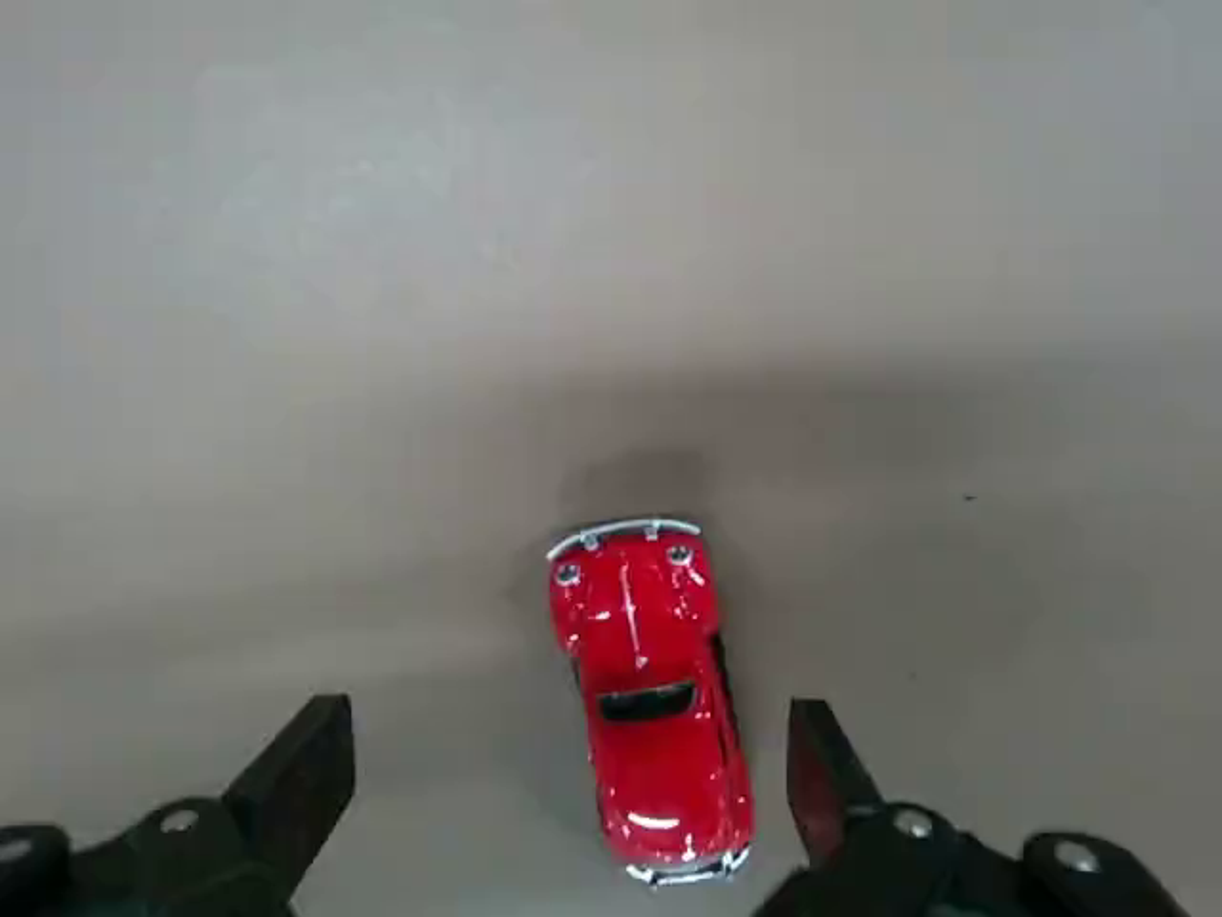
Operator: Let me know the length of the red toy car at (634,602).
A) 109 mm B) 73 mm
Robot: A) 109 mm
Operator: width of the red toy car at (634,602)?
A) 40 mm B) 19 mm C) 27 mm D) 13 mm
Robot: A) 40 mm
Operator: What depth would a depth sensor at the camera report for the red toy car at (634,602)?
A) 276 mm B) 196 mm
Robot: B) 196 mm
